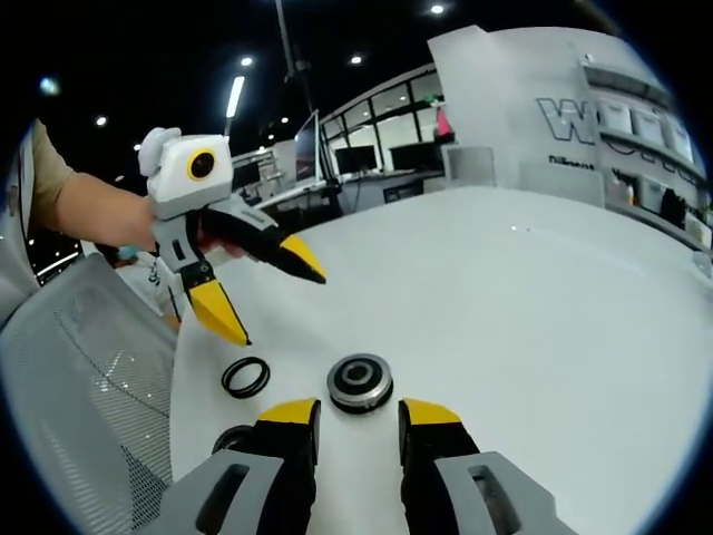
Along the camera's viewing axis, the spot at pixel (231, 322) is 0.129 metres out.
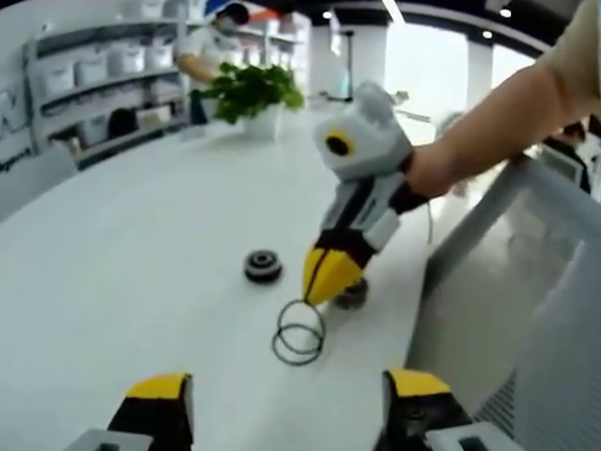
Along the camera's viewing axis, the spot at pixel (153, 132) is 2.206 metres out.
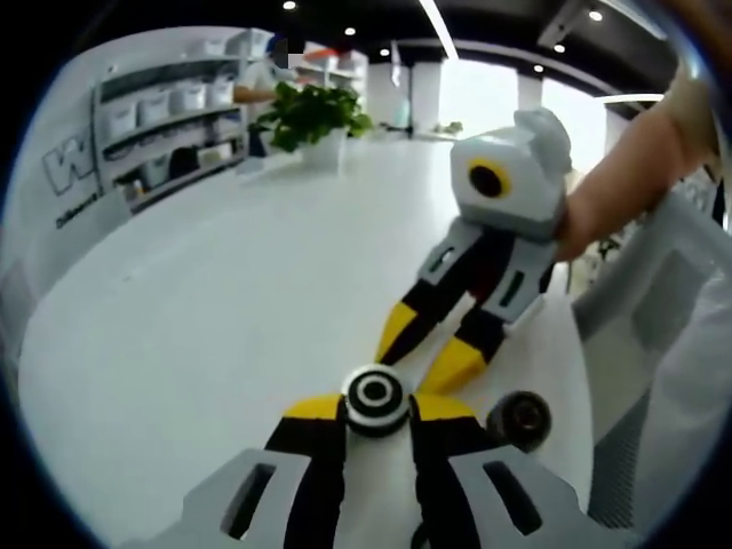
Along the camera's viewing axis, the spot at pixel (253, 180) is 0.637 metres out.
